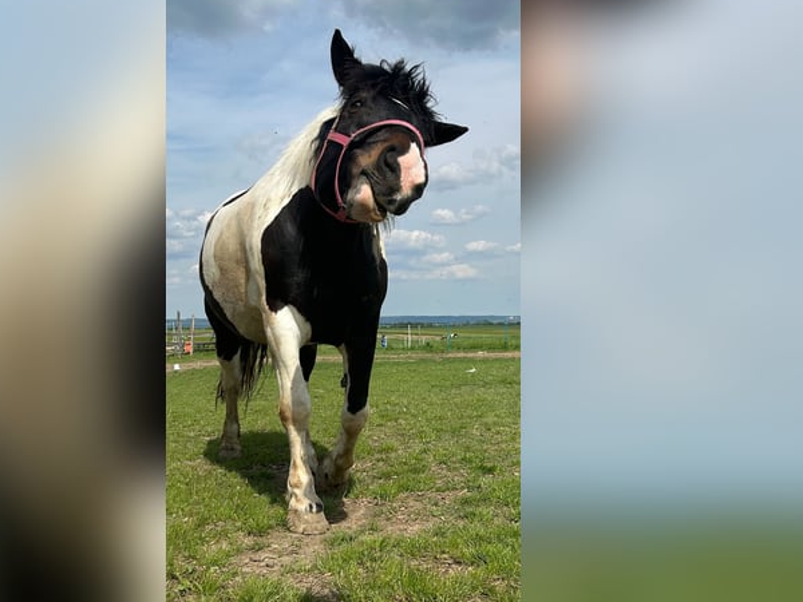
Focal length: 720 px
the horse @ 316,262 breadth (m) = 0.70
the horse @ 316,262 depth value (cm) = 291
